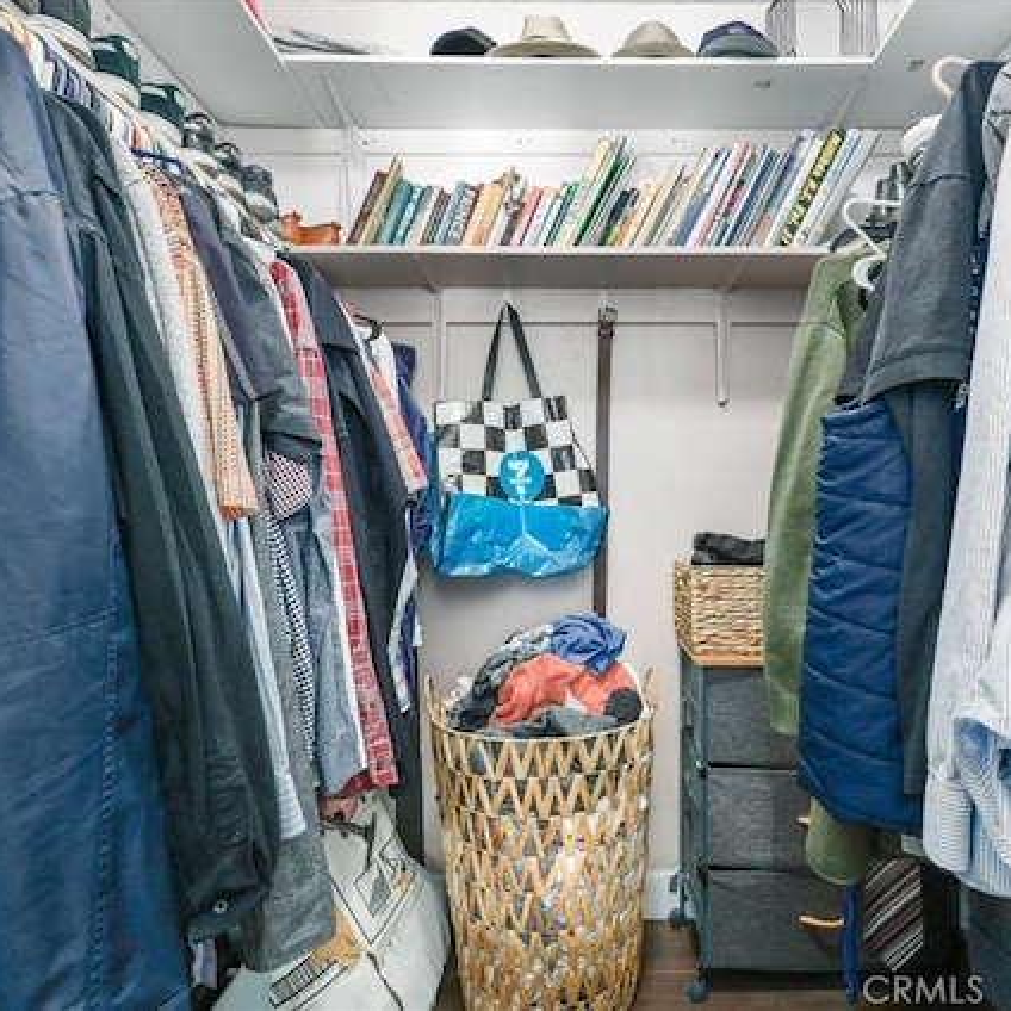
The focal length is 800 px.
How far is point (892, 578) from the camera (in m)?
0.976
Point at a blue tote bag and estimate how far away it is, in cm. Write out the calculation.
Location: (511, 480)
Endpoints: (504, 306), (525, 575)
Size in pixels = sqrt((525 - 504)**2 + (575 - 306)**2) = 270 px
Physical size ~ 67.6 cm
Distance from the camera = focal length * physical size / size in pixels = 800 * 67.6 / 270 = 200.3 cm
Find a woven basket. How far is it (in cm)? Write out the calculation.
Location: (718, 609)
Endpoints: (675, 561), (759, 656)
Size in pixels = sqrt((759 - 675)**2 + (656 - 561)**2) = 127 px
Physical size ~ 28.2 cm
Distance from the camera = focal length * physical size / size in pixels = 800 * 28.2 / 127 = 177.6 cm
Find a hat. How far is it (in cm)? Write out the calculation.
Location: (544, 41)
Endpoints: (487, 53), (597, 53)
Size in pixels = 597 - 487 = 110 px
Physical size ~ 24.3 cm
Distance from the camera = focal length * physical size / size in pixels = 800 * 24.3 / 110 = 176.7 cm
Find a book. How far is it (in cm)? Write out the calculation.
Location: (811, 187)
Endpoints: (783, 244), (840, 129)
Size in pixels = sqrt((840 - 783)**2 + (244 - 129)**2) = 128 px
Physical size ~ 28.8 cm
Distance from the camera = focal length * physical size / size in pixels = 800 * 28.8 / 128 = 180.0 cm
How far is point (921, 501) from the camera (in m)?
0.953
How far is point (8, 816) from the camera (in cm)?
76.3
